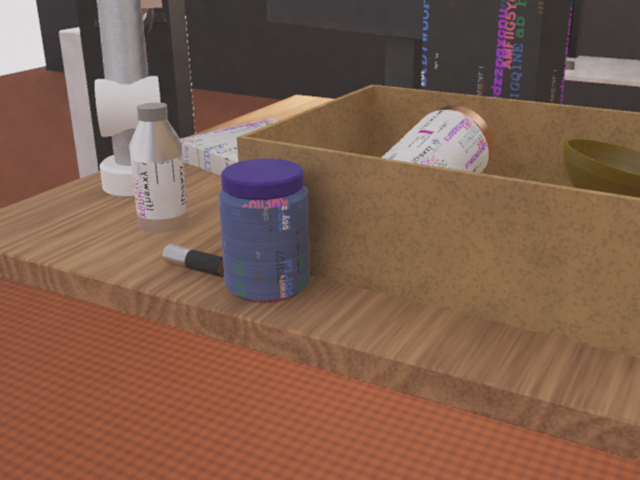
> How far does the battery seen at [194, 260] lie from the point of view of this shot in inches?
approximately 27.7 inches
> What is the distance between the camera and the jar seen at [264, 229] in inches?
approximately 24.5 inches
> How far is the bottle seen at [158, 171] from where the picture was taken in inches?
approximately 30.6 inches
> distance camera the spot at pixel [343, 105]
Give it in inches.
approximately 33.0 inches
> How far is the spot at pixel [67, 141] from where the picture was taken in inches?
approximately 151.1 inches
